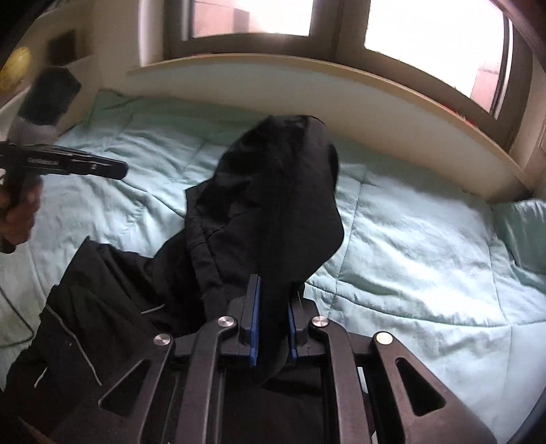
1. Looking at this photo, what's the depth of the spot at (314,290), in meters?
around 0.262 m
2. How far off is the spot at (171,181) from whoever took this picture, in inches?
around 14.8 in
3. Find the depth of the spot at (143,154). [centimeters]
around 42.0 cm
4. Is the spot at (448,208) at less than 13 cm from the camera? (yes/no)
no
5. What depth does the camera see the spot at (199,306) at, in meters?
around 0.212 m
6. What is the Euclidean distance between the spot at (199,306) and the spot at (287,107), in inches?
around 18.7 in
